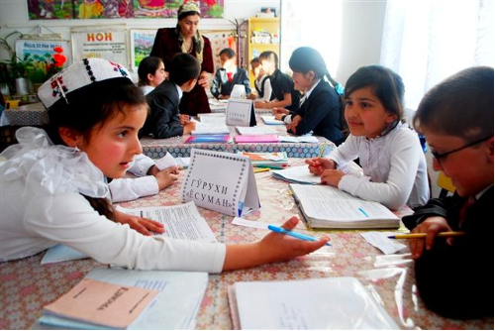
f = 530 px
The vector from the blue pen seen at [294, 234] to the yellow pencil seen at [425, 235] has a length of 25.3 cm.
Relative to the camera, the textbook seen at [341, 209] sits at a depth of 125.6 cm.
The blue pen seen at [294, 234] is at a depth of 103.7 cm.
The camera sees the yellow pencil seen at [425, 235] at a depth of 102.2 cm.
